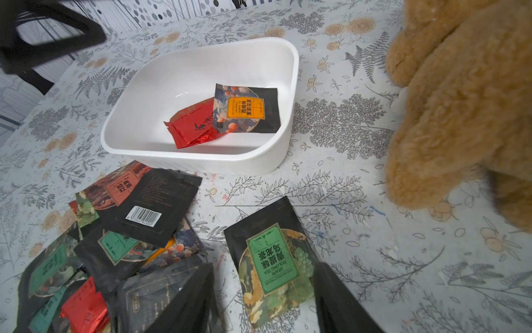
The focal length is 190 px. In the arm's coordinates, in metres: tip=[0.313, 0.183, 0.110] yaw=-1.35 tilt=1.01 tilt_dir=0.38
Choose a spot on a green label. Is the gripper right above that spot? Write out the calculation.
Green label: pixel (274, 262)
Going straight down, the gripper lands at: (289, 278)
Gap right in the image ≈ -0.014 m
Gap up in the image ≈ 0.012 m
Image right, in the arm's axes = (cos(yaw), sin(yaw)) = (cos(-1.35), sin(-1.35)) = (0.219, -0.976)
Image up, in the arm's axes = (-sin(yaw), cos(yaw)) = (0.976, 0.219)
Move = gap right × image right + gap up × image up = -0.014 × (0.219, -0.976) + 0.012 × (0.976, 0.219) = (0.009, 0.016) m
Goal = tip + move = (0.313, 0.183) + (0.009, 0.016) = (0.322, 0.199) m
Distance to move = √(0.009² + 0.016²) = 0.018 m
Lined up (within 0.02 m)? 0.018 < 0.02, so yes
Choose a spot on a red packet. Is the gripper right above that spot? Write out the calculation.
Red packet: pixel (191, 128)
Going straight down, the gripper lands at: (289, 278)
Gap right in the image ≈ -0.120 m
Gap up in the image ≈ 0.166 m
Image right, in the arm's axes = (cos(yaw), sin(yaw)) = (cos(-1.35), sin(-1.35)) = (0.219, -0.976)
Image up, in the arm's axes = (-sin(yaw), cos(yaw)) = (0.976, 0.219)
Move = gap right × image right + gap up × image up = -0.120 × (0.219, -0.976) + 0.166 × (0.976, 0.219) = (0.136, 0.153) m
Goal = tip + move = (0.313, 0.183) + (0.136, 0.153) = (0.449, 0.336) m
Distance to move = √(0.136² + 0.153²) = 0.205 m
Lined up (within 0.02 m)? 0.205 ≥ 0.02, so no
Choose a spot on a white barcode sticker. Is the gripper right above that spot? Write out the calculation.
White barcode sticker: pixel (141, 215)
Going straight down, the gripper lands at: (289, 278)
Gap right in the image ≈ -0.161 m
Gap up in the image ≈ 0.057 m
Image right, in the arm's axes = (cos(yaw), sin(yaw)) = (cos(-1.35), sin(-1.35)) = (0.219, -0.976)
Image up, in the arm's axes = (-sin(yaw), cos(yaw)) = (0.976, 0.219)
Move = gap right × image right + gap up × image up = -0.161 × (0.219, -0.976) + 0.057 × (0.976, 0.219) = (0.020, 0.170) m
Goal = tip + move = (0.313, 0.183) + (0.020, 0.170) = (0.333, 0.353) m
Distance to move = √(0.020² + 0.170²) = 0.171 m
Lined up (within 0.02 m)? 0.171 ≥ 0.02, so no
